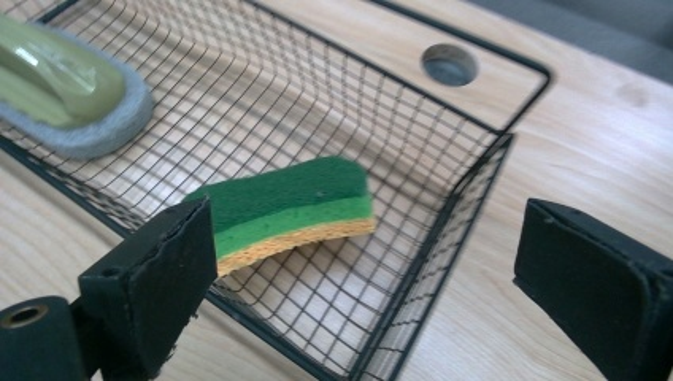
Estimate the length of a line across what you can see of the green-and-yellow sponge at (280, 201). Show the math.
True span ≈ 4.2 cm
Opposite edges: (272, 172), (294, 247)
Span in pixels = √((294 − 272)² + (247 − 172)²) = 78 px
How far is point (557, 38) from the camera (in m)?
1.083
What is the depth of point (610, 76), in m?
0.296
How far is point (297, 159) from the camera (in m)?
0.249
